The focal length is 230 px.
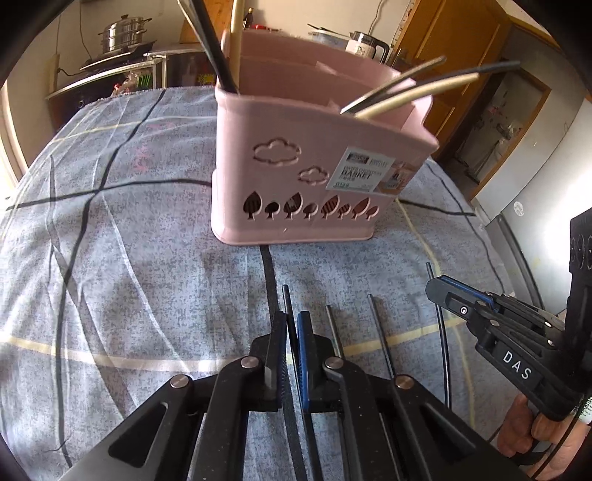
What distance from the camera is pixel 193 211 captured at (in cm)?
17.0

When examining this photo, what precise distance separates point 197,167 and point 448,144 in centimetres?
322.3

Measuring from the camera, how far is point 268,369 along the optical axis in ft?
0.254

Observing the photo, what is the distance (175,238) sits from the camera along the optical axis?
0.152 meters

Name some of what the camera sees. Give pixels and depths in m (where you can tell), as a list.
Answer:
- black chopstick [288,307]
- steel pot [120,35]
- pink utensil basket [318,173]: 0.128 m

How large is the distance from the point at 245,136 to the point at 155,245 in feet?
0.339

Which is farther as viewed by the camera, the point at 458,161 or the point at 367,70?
the point at 458,161

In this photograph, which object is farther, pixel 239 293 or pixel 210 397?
pixel 239 293

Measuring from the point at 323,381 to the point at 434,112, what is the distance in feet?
5.729

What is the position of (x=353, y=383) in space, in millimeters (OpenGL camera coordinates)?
(21, -42, -68)

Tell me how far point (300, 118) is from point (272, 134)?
1.6 centimetres

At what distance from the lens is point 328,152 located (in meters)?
0.115

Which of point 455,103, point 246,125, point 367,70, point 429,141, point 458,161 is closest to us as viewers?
point 246,125

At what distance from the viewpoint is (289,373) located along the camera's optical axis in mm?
125

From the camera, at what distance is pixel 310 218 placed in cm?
16.7

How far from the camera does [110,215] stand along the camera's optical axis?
144 millimetres

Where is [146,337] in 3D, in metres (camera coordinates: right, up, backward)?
(-0.090, -0.048, -0.112)

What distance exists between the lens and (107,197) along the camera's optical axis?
0.497ft
